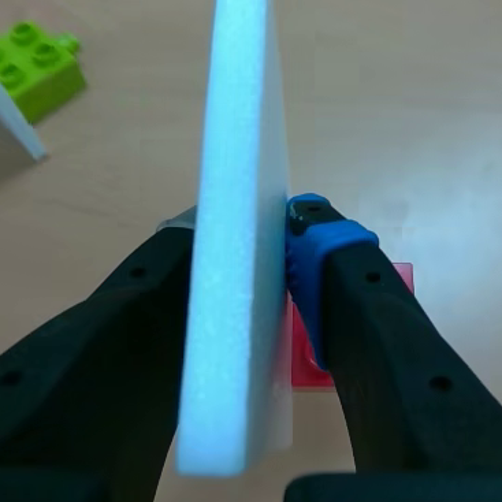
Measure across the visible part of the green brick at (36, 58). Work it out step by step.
Physical size ~ 3.8 cm
Edges: (14, 25), (66, 102)
Apparent size = sqrt((66 - 14)**2 + (102 - 25)**2) = 93 px
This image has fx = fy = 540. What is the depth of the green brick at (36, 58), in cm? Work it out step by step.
Depth = focal length * physical size / apparent size = 540 * 3.8 / 93 = 22.1 cm
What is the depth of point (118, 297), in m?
0.083
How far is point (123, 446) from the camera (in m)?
0.079
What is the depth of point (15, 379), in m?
0.064
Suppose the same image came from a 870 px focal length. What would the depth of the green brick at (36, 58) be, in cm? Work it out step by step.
Depth = focal length * physical size / apparent size = 870 * 3.8 / 93 = 35.5 cm
